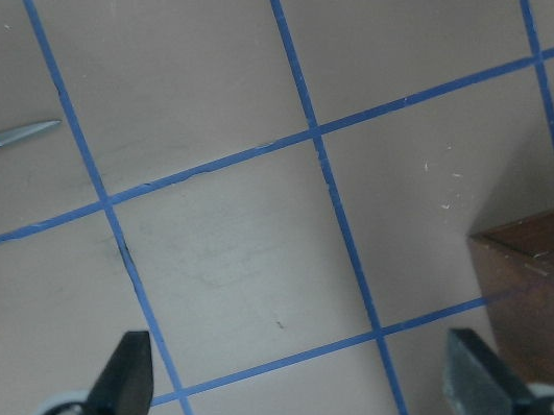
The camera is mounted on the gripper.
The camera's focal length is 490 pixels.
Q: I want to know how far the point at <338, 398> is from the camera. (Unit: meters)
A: 0.553 m
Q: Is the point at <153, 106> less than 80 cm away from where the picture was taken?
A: Yes
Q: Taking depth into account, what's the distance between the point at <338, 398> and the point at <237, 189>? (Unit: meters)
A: 0.265 m
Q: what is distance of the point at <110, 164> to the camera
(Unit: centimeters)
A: 51.0 cm
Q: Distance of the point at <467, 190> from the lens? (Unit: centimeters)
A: 52.4 cm
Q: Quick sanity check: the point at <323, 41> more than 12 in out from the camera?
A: Yes
